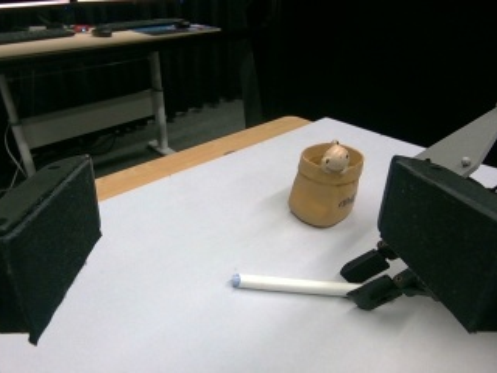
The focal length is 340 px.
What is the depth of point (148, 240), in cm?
39.7
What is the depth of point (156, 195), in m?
0.482
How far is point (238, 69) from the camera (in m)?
2.842
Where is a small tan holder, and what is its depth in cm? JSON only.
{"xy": [322, 198], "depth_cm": 38.8}
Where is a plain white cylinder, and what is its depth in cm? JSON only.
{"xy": [244, 282], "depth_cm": 32.6}
